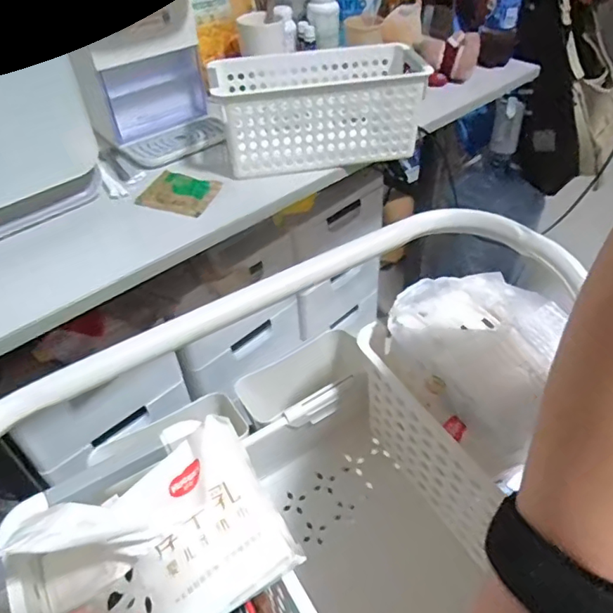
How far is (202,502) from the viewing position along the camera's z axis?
27.0 cm

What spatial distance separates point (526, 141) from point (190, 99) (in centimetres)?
79.0

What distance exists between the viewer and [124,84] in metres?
0.691

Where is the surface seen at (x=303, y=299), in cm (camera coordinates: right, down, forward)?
(-0.7, -1.6, 112.5)

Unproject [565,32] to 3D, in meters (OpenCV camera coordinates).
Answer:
(0.541, -0.572, 1.068)

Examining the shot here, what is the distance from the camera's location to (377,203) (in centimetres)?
112.7

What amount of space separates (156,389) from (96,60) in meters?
0.547

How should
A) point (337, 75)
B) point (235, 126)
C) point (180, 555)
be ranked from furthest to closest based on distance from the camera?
point (337, 75)
point (235, 126)
point (180, 555)

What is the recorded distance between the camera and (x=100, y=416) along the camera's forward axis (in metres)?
0.876

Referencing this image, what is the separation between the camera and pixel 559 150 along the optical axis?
1.154 meters

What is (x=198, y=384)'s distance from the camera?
975mm

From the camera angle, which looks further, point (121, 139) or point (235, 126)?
point (121, 139)

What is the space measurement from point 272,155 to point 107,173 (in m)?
0.227

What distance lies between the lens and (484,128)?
120.8 cm

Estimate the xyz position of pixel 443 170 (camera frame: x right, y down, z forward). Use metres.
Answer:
(0.361, -0.357, 1.344)

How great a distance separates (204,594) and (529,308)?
10.16 inches

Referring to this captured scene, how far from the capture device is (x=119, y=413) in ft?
2.957

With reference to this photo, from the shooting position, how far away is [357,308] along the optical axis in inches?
50.49

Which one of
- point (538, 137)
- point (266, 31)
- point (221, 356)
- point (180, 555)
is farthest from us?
point (538, 137)

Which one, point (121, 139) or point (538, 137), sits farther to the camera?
point (538, 137)

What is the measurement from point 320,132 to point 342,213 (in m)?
0.420

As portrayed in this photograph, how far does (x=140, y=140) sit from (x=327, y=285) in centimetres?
53.9

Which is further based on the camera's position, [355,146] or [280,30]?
[280,30]
